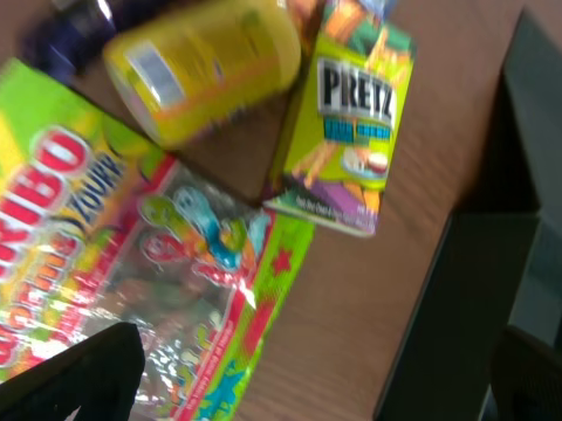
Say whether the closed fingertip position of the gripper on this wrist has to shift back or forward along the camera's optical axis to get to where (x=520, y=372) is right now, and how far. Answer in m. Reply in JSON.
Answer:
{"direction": "back", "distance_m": 0.017}

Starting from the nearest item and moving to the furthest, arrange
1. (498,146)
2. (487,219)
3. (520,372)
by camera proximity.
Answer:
(520,372)
(487,219)
(498,146)

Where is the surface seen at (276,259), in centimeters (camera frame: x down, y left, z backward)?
(3.0, 0.2, -23.5)

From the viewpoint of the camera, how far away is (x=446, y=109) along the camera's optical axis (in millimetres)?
321

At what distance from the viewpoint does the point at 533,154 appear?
11.15 inches

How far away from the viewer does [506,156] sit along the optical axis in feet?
1.153

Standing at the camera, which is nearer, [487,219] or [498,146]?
[487,219]

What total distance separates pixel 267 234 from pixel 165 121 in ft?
0.290

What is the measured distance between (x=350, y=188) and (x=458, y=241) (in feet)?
0.392

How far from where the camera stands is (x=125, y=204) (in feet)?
0.686

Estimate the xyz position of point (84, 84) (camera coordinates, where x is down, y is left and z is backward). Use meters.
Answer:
(-0.068, 0.106, -0.215)

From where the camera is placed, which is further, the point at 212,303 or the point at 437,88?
the point at 437,88

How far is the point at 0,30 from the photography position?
0.201 m

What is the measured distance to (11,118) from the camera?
0.641 feet

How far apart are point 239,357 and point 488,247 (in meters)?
0.194

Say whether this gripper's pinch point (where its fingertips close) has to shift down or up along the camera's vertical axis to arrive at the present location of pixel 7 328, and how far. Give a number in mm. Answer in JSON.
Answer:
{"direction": "down", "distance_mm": 20}

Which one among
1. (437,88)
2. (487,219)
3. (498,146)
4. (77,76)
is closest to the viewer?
(77,76)

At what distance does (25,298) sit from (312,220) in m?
0.153

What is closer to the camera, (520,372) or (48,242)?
(520,372)

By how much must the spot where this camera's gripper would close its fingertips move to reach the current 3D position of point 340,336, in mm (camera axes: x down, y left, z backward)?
(58, -36, -181)

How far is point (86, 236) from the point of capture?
0.652 ft

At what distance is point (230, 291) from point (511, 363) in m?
0.164

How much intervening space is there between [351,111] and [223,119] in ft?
0.286

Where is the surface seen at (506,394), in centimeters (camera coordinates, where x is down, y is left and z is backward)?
(4.3, -5.2, -8.3)

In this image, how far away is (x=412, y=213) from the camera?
30.4 cm

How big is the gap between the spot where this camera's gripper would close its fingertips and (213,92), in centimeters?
13.7

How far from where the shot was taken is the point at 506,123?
0.352 metres
